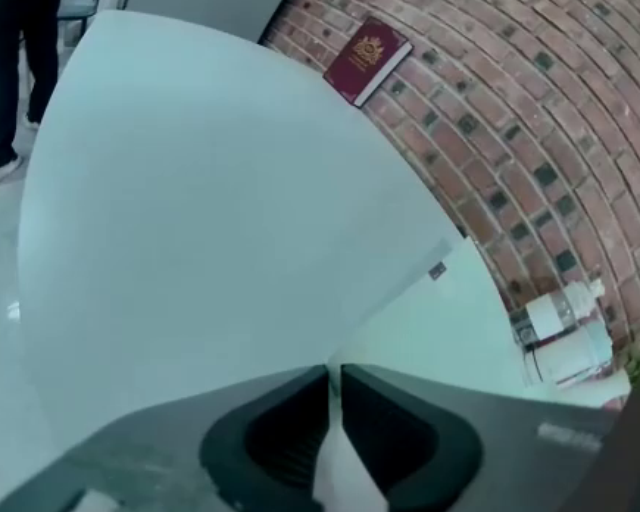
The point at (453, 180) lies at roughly 45 cm from the camera.
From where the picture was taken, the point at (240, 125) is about 21 cm away.
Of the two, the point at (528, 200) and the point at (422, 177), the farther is the point at (422, 177).
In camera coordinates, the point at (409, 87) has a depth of 44 cm.
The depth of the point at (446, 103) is 40 cm.
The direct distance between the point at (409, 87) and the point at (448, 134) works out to 16 cm.
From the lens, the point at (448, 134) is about 42 cm away.
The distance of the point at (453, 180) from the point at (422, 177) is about 7 cm.
